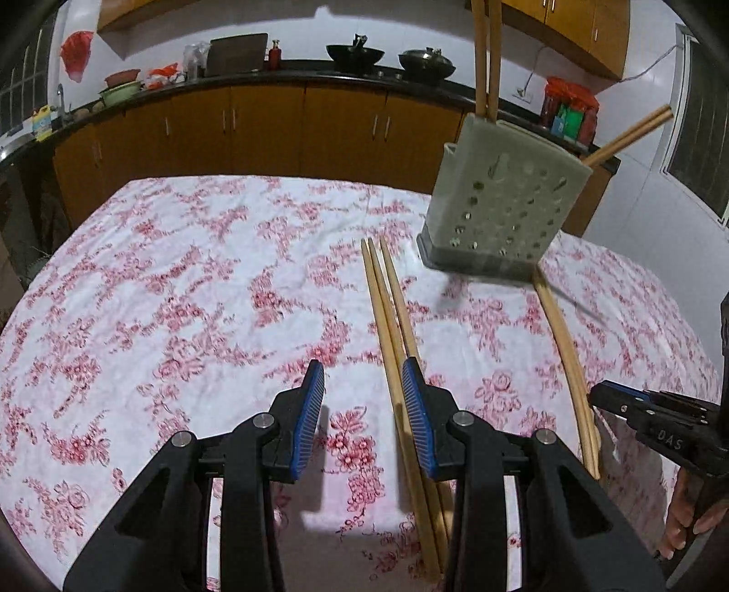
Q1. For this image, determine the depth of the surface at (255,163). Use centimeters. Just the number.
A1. 126.7

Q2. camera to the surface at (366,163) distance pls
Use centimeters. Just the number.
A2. 129.6

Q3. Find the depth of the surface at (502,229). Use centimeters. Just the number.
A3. 22.4

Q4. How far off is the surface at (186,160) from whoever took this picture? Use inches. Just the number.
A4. 47.3

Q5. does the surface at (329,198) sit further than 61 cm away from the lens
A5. no

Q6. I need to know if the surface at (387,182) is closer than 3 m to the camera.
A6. yes

